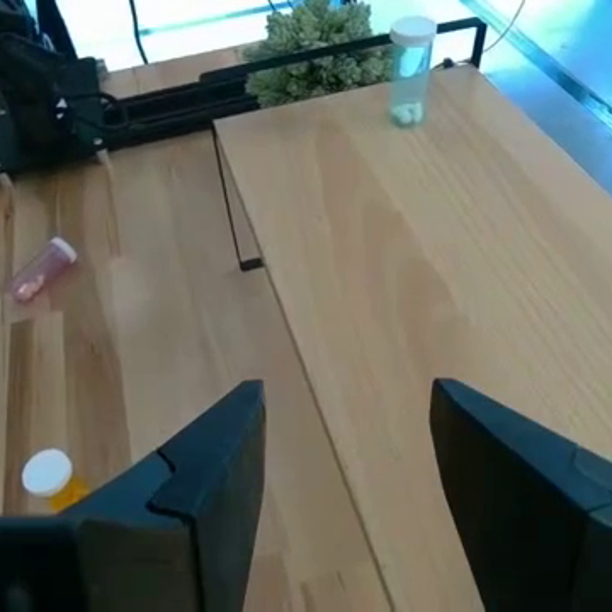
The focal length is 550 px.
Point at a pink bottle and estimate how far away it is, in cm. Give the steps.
Pixel: (58, 255)
Edge pixels: (14, 298), (67, 245)
Span in the image = √((67 - 14)² + (298 - 245)²) = 75 px
Physical span ≈ 6.4 cm
Depth = focal length × physical span / span in the image = 550 × 6.4 / 75 = 46.9 cm
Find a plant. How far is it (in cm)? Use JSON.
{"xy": [318, 26], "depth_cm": 48.9}
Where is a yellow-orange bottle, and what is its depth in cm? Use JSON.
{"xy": [50, 481], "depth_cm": 31.0}
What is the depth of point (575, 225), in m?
0.291
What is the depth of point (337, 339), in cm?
25.5
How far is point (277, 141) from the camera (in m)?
0.353
